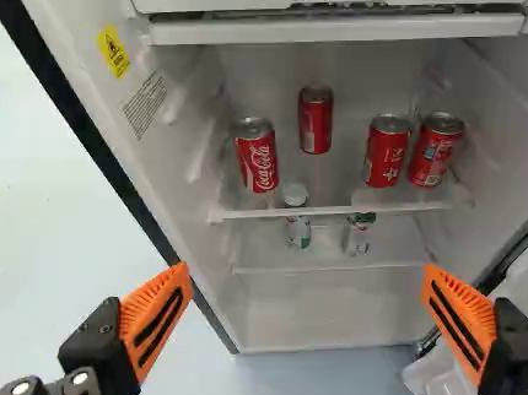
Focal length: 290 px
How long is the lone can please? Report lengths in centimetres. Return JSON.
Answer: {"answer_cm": 11.1}
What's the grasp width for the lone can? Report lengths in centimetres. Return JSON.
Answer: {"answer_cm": 5.5}
